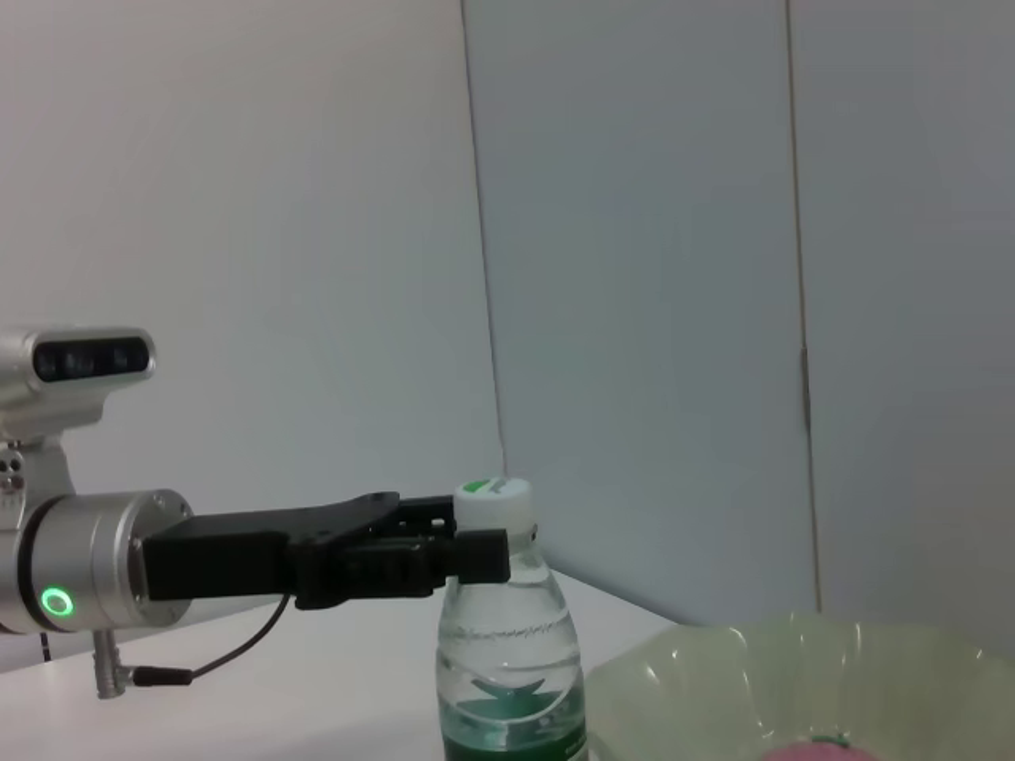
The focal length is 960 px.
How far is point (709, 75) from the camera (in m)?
0.591
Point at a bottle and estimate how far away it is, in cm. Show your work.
Location: (505, 650)
Edges: (439, 625), (572, 617)
Size in the image = sqrt((572 - 439)^2 + (625 - 617)^2) = 133 px
Real size ≈ 5.4 cm
Depth = focal length * real size / size in the image = 960 * 5.4 / 133 = 39.0 cm
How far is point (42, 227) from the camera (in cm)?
70.6
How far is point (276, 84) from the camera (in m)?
0.782
